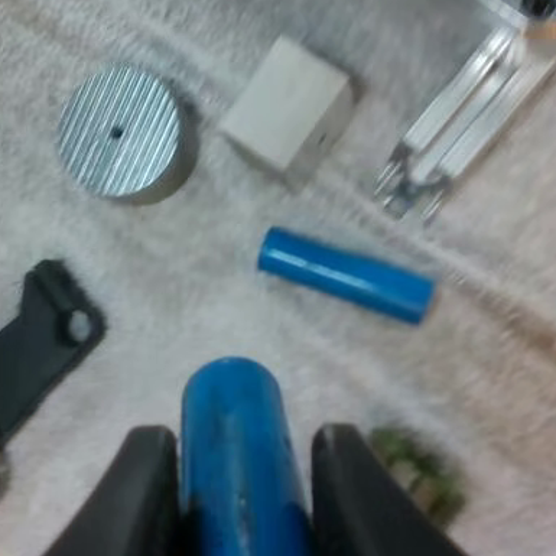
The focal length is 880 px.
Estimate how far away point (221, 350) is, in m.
0.347
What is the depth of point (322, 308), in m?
0.338
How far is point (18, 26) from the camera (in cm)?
38.0
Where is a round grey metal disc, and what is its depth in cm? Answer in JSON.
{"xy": [122, 140], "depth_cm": 33.5}
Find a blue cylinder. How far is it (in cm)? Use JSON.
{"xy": [368, 282], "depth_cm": 32.1}
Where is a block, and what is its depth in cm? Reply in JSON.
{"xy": [295, 109], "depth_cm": 30.6}
